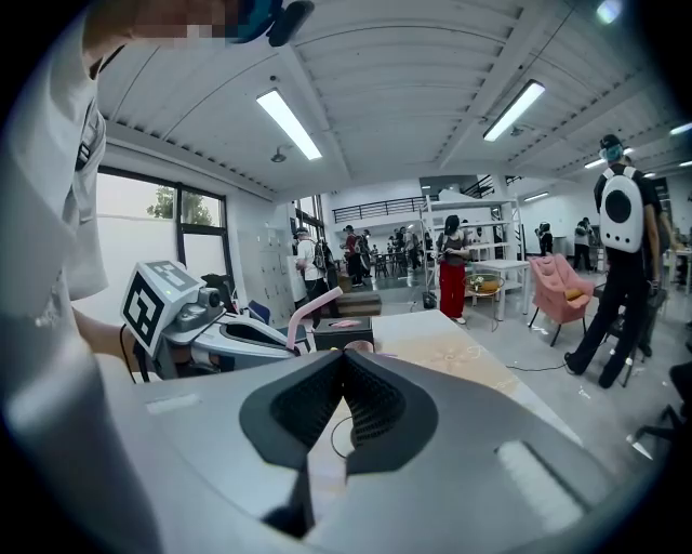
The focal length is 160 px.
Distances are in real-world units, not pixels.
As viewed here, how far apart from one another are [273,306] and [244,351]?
3031mm

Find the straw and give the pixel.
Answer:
(307, 307)

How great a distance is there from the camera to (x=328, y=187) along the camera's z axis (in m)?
3.44

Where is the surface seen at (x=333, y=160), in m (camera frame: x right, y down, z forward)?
(-0.227, -2.092, 2.727)

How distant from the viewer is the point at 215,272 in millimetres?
2465

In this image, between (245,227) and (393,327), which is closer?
(393,327)

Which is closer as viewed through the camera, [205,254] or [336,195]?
[205,254]

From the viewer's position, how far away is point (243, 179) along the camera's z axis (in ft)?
8.61

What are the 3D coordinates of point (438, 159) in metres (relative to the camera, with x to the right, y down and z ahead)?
(1.919, -2.331, 2.733)

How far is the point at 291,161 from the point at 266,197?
1.22m

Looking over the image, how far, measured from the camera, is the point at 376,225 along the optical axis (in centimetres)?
451.6

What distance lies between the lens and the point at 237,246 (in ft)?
8.61

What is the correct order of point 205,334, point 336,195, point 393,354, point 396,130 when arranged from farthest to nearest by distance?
1. point 336,195
2. point 396,130
3. point 393,354
4. point 205,334

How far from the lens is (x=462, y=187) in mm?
4921

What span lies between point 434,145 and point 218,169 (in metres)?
3.74

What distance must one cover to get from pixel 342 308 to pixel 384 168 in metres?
3.13

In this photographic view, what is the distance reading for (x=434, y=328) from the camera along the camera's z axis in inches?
24.70

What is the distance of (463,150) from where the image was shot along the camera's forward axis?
238.0cm
